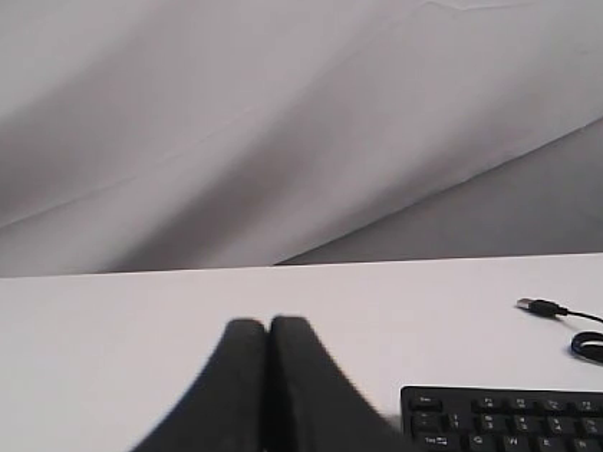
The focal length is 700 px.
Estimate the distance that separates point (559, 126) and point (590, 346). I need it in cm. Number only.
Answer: 31.0
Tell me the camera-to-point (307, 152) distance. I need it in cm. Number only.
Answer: 70.6
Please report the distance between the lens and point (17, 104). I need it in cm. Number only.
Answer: 67.6
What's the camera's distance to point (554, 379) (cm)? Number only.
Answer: 42.0
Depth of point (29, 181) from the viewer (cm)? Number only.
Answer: 72.6
